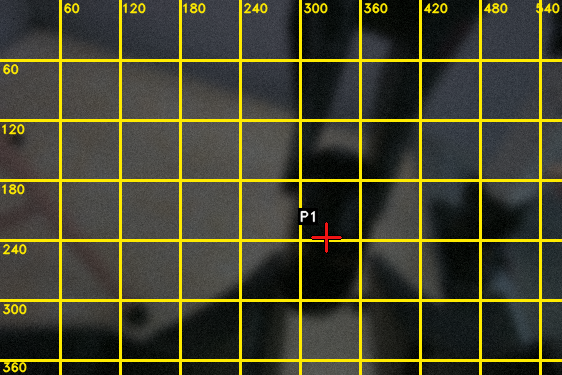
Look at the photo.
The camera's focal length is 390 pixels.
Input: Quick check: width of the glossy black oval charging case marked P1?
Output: 2.3 centimetres.
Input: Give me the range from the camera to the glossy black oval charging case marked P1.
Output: 10.3 centimetres.
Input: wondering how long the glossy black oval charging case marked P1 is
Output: 5.3 centimetres.
